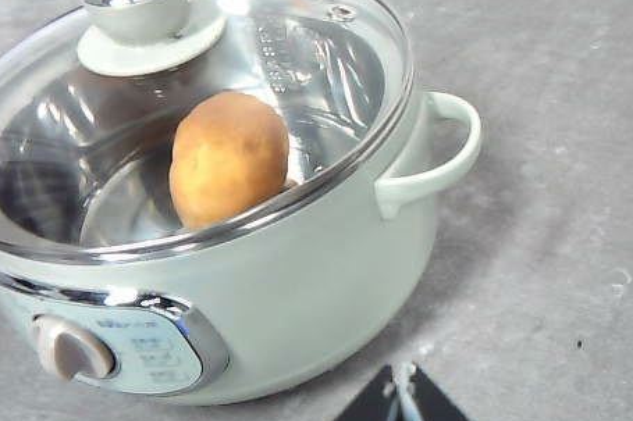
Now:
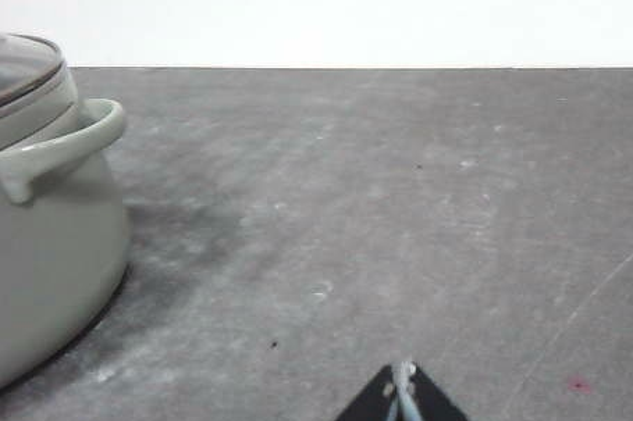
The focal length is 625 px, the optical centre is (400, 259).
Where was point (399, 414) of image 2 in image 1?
on the gripper
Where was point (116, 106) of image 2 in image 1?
[472, 115]
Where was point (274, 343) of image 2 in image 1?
[579, 343]
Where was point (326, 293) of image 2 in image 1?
[625, 286]
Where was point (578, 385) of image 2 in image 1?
out of view
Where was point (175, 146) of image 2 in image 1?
[436, 45]
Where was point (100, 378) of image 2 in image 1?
[422, 351]
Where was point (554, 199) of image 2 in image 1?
out of view
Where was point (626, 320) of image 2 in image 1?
out of view
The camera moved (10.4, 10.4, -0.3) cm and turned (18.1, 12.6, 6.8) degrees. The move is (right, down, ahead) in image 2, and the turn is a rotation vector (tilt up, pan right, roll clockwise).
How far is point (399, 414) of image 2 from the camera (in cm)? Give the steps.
Same point in image 1: it moves with the camera, so can't triangulate
Depth by eye ≈ 11.0 cm
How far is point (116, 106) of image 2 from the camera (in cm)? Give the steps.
Same point in image 1: (472, 115)
Lens distortion: small
Without the rotation = (472, 115) rotated by (-18.1, -12.6, -6.8) degrees = (328, 316)
Disparity in x = 328 - 116 = 212 px
Pixels from centre = 328 - 400 = -72 px
Depth = (focal length × move right - pixels from centre × move ahead) / disparity = (625 × 10.4 - (-72) × (-0.3)) / 212 = (6500 - 21.6) / 212 = 6478.4 / 212 = 30.6 cm
